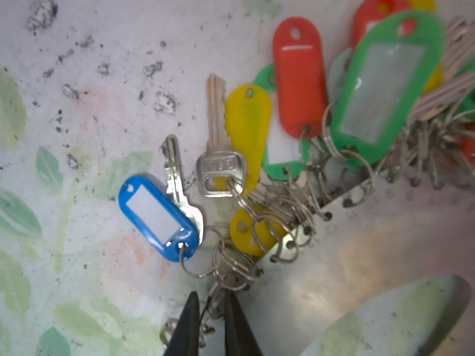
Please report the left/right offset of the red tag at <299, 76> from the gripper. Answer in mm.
right 39mm

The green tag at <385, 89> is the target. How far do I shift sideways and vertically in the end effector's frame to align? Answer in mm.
right 68mm and up 85mm

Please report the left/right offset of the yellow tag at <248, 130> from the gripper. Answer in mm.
right 19mm

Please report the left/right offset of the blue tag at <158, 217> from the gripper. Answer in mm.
left 25mm

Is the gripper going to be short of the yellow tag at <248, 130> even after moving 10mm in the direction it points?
yes

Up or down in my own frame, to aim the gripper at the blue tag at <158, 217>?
up

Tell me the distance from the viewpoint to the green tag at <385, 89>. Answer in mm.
around 76mm

